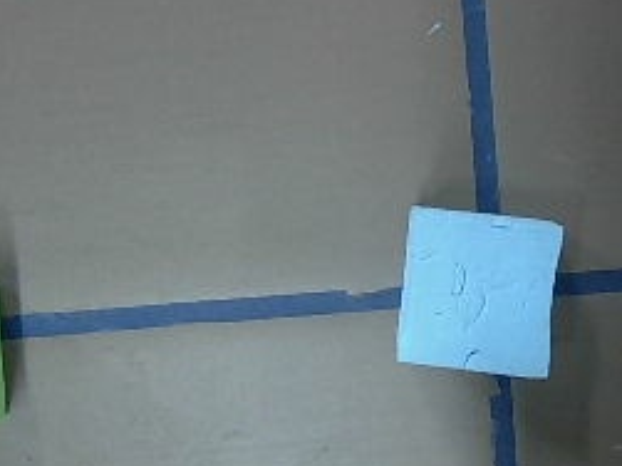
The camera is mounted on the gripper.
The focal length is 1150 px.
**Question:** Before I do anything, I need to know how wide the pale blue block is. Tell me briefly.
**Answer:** Approximately 5.8 cm.

